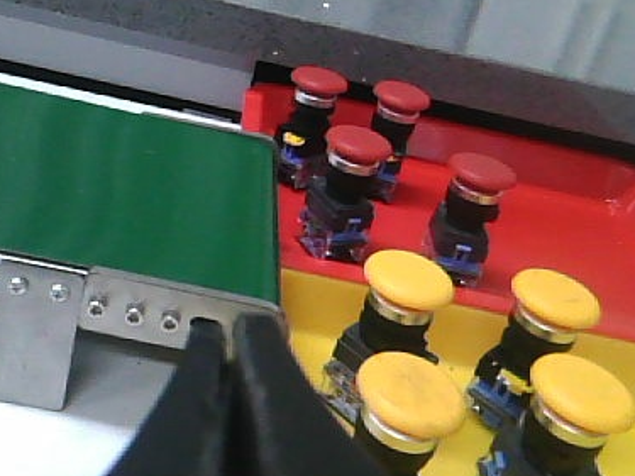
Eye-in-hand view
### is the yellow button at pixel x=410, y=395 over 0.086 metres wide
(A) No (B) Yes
A

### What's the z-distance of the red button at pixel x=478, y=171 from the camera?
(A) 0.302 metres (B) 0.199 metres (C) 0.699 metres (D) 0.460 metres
D

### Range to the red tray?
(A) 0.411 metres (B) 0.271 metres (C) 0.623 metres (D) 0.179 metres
C

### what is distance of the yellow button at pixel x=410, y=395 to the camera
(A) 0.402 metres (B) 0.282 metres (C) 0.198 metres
B

